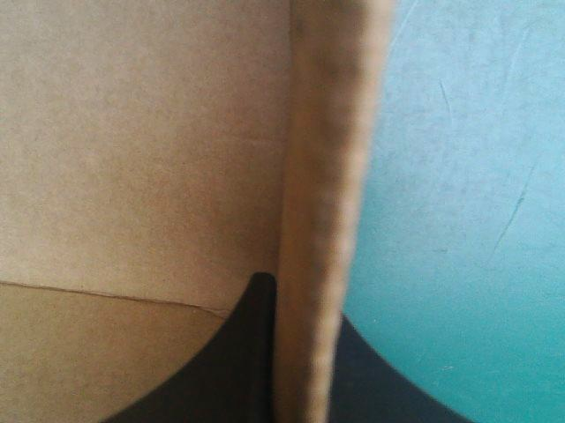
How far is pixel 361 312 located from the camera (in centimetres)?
19.4

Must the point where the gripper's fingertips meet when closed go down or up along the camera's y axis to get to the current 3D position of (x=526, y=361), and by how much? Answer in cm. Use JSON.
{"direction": "down", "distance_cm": 4.4}

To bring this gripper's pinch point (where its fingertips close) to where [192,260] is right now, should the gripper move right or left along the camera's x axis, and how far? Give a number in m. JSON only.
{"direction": "left", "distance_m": 0.041}

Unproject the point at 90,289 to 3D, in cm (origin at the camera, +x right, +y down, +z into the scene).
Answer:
(-8.7, 4.5, 20.0)

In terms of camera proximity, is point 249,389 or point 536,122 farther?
point 536,122

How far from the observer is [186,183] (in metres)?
0.187

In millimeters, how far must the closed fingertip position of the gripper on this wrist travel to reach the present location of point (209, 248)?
78

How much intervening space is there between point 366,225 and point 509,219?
59 mm

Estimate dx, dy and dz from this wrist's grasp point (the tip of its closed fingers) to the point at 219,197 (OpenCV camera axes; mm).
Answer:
(-28, -29, 67)

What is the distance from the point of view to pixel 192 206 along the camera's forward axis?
189 millimetres

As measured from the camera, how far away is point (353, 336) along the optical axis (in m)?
0.087

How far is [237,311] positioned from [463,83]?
0.131 meters

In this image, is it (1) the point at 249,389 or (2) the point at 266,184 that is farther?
(2) the point at 266,184

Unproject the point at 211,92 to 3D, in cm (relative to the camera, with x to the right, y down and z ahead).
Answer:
(-2.8, -4.0, 17.7)

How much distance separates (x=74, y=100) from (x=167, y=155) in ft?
0.135

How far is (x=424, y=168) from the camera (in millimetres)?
180

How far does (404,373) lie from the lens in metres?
0.199

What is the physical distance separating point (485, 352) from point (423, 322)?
32mm

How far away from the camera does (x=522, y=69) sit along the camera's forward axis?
0.562ft

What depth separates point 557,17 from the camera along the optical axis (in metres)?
0.167

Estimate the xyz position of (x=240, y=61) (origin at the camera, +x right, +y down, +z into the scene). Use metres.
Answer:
(-0.016, -0.052, 0.174)

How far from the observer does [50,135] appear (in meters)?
0.179

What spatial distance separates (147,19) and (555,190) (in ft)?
0.580

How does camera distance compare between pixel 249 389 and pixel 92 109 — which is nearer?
pixel 249 389

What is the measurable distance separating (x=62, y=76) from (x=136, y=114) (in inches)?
1.23
